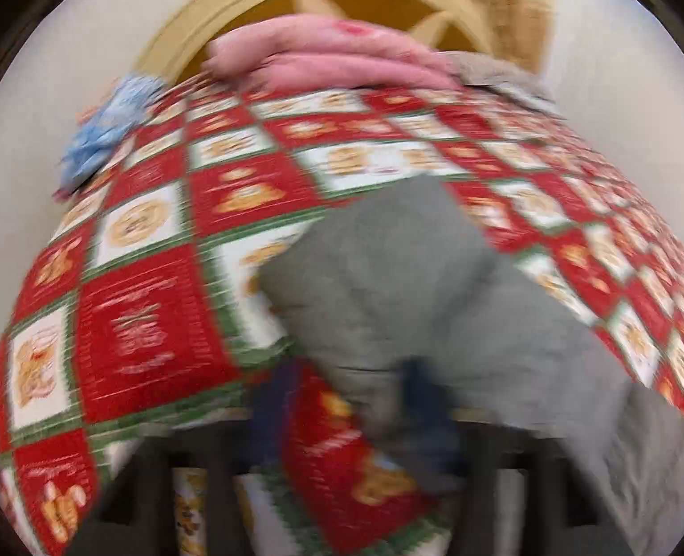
In this picture, how far from the camera is point x=118, y=223?
a. 74 cm
b. 36 cm
c. 18 cm
Answer:
c
If I'm looking through this camera, how far away is point x=240, y=369?
a. 11 cm
b. 22 cm
Answer:
a
quick check: point x=153, y=361 or point x=234, y=291 closer to cam?
a. point x=234, y=291
b. point x=153, y=361
Answer:
b
